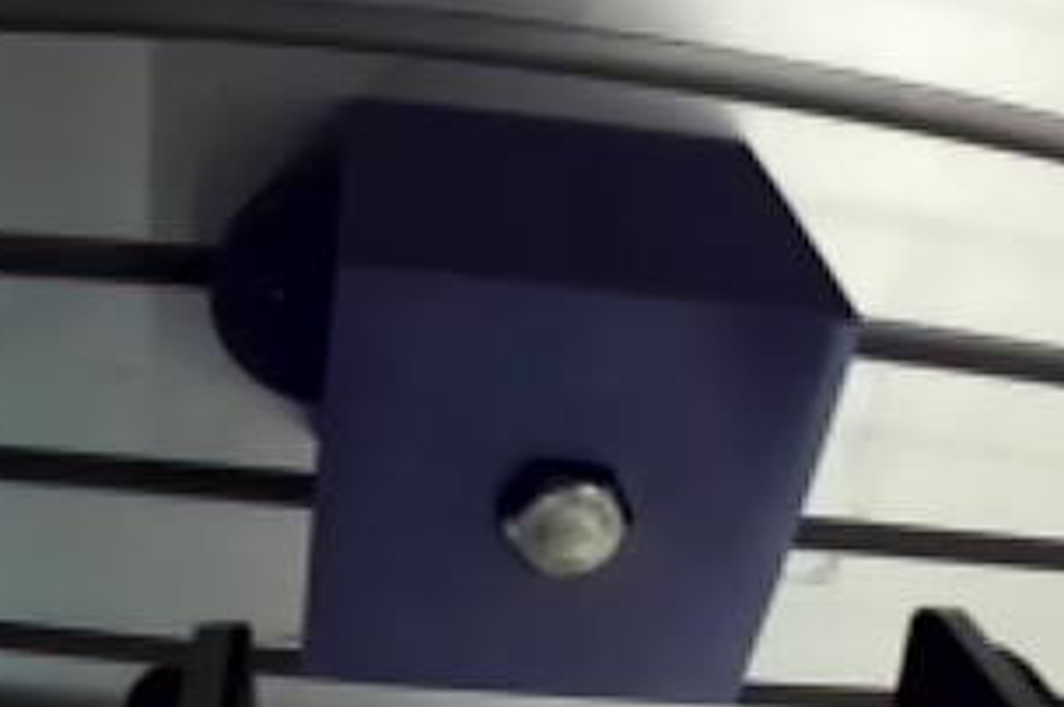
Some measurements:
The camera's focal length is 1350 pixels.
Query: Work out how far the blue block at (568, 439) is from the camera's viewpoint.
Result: About 190 millimeters from the camera.
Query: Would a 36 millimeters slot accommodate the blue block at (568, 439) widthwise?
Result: no
